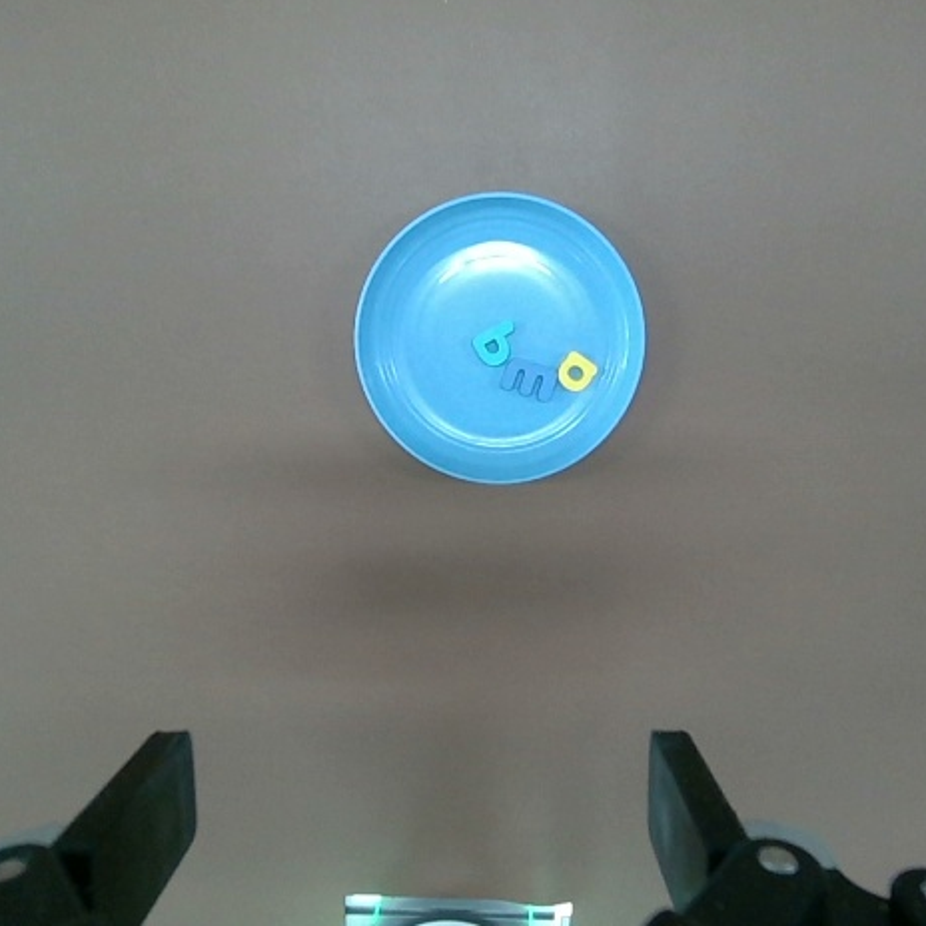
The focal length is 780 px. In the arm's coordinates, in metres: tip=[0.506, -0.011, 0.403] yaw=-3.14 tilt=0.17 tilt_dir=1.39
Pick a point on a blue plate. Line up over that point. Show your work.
Blue plate: pixel (499, 338)
Where the gripper would land: (476, 399)
Error right in the image ≈ 0.017 m
Error up in the image ≈ 0.043 m
Image right, in the arm's axes = (cos(yaw), sin(yaw)) = (cos(-3.14), sin(-3.14)) = (-1.000, -0.002)
Image up, in the arm's axes = (-sin(yaw), cos(yaw)) = (0.002, -1.000)
Move = error right × image right + error up × image up = 0.017 × (-1.000, -0.002) + 0.043 × (0.002, -1.000) = (-0.017, -0.043) m
New position = tip + move = (0.506, -0.011) + (-0.017, -0.043) = (0.489, -0.054) m
Distance to move = √((-0.017)² + (-0.043)²) = 0.046 m
Lined up before the move (within 0.02 m)? 0.046 ≥ 0.02, so no
